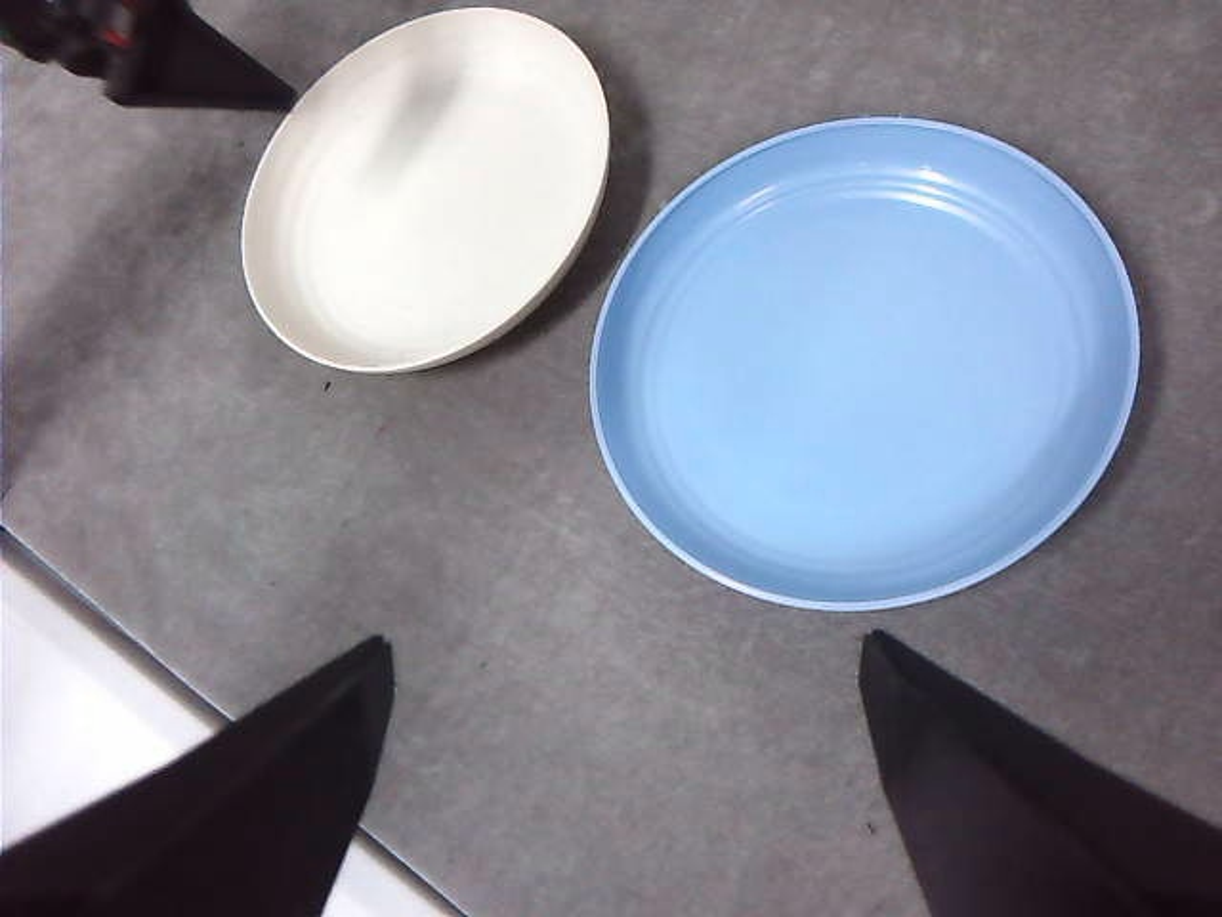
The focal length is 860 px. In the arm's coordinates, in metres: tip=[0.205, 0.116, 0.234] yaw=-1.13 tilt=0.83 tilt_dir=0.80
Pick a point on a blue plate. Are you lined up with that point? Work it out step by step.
Blue plate: pixel (863, 358)
Going straight down, the gripper lands at: (836, 755)
Offset right in the image ≈ 0.024 m
Offset up in the image ≈ 0.150 m
Image right, in the arm's axes = (cos(yaw), sin(yaw)) = (cos(-1.13), sin(-1.13)) = (0.427, -0.904)
Image up, in the arm's axes = (-sin(yaw), cos(yaw)) = (0.904, 0.427)
Move = offset right × image right + offset up × image up = 0.024 × (0.427, -0.904) + 0.150 × (0.904, 0.427) = (0.146, 0.042) m
Target = tip + move = (0.205, 0.116) + (0.146, 0.042) = (0.351, 0.158) m
Length of the move = √(0.146² + 0.042²) = 0.152 m
Lined up (within 0.02 m)? 0.152 ≥ 0.02, so no
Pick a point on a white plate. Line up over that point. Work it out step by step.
White plate: pixel (430, 182)
Going straight down, the gripper lands at: (836, 755)
Offset right in the image ≈ -0.179 m
Offset up in the image ≈ 0.280 m
Image right, in the arm's axes = (cos(yaw), sin(yaw)) = (cos(-1.13), sin(-1.13)) = (0.427, -0.904)
Image up, in the arm's axes = (-sin(yaw), cos(yaw)) = (0.904, 0.427)
Move = offset right × image right + offset up × image up = -0.179 × (0.427, -0.904) + 0.280 × (0.904, 0.427) = (0.177, 0.281) m
Target = tip + move = (0.205, 0.116) + (0.177, 0.281) = (0.382, 0.397) m
Length of the move = √(0.177² + 0.281²) = 0.332 m
Lined up already (within 0.02 m)? 0.332 ≥ 0.02, so no
